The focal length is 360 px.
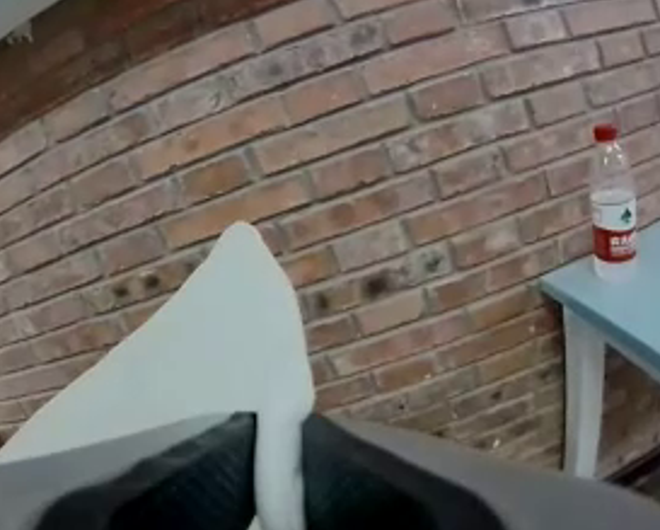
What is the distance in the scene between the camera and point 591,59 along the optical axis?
508 millimetres

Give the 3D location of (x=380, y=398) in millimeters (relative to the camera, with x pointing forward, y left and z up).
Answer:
(648, -94, -238)

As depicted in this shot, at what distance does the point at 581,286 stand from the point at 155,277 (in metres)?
0.675

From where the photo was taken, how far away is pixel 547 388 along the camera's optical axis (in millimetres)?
682

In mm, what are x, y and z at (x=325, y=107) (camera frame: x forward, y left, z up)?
(497, 3, 224)

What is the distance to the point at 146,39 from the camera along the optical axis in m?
0.437

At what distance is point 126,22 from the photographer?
42.5 centimetres

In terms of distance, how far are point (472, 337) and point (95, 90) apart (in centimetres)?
74.0

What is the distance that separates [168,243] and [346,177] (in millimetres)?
294

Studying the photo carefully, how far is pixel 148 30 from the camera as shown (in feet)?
1.421

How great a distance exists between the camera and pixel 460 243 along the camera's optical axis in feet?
1.888

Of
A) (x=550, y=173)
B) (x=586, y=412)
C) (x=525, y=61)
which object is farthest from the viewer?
(x=586, y=412)

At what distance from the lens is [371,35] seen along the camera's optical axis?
472 mm

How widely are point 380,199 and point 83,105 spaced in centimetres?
48.6

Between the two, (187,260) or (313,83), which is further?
(187,260)

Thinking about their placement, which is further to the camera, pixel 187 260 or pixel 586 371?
pixel 586 371

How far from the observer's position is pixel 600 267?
520 millimetres

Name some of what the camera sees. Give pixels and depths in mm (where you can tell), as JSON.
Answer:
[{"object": "cushion", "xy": [177, 349]}, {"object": "brick wall", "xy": [409, 85], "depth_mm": 502}, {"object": "bottle", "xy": [612, 199]}]
